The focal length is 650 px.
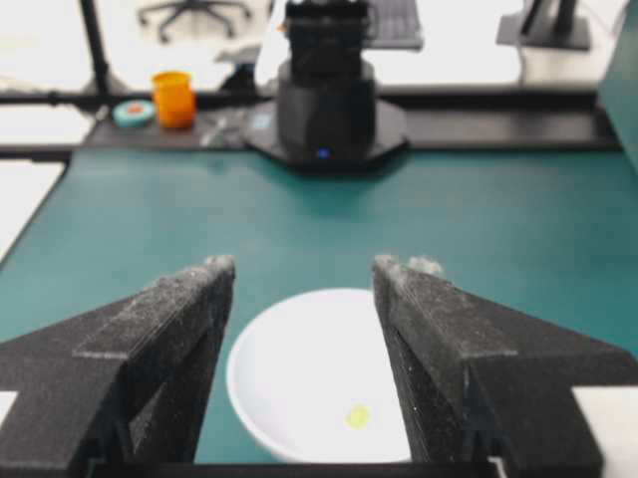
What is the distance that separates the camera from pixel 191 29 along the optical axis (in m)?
1.351

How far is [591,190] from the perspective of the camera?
0.755 meters

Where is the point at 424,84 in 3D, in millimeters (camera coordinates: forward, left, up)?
(1036, -175, 263)

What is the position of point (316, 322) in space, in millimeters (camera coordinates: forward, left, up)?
(481, -1, -55)

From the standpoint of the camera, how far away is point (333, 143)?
2.677ft

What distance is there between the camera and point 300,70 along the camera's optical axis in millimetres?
787

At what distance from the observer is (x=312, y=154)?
0.802 m

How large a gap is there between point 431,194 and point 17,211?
46.1 centimetres

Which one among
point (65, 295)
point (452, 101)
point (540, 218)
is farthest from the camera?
point (452, 101)

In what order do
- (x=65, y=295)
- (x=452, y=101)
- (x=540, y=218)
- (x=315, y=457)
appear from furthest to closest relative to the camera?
(x=452, y=101)
(x=540, y=218)
(x=65, y=295)
(x=315, y=457)

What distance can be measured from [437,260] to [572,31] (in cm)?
87.4

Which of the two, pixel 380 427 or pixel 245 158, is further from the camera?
pixel 245 158

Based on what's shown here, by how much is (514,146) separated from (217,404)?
554mm

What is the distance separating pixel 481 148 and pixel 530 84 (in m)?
0.269

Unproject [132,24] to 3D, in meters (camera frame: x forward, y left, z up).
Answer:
(1.381, 0.390, 0.478)

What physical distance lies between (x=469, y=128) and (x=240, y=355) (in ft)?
1.935

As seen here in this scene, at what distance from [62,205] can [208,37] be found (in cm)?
69.0

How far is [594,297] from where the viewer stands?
587mm

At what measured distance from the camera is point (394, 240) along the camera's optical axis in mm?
665

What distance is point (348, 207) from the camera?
723mm

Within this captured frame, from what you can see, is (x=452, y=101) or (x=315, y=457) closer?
(x=315, y=457)

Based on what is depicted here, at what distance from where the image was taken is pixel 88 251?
0.646 metres

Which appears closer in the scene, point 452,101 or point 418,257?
point 418,257
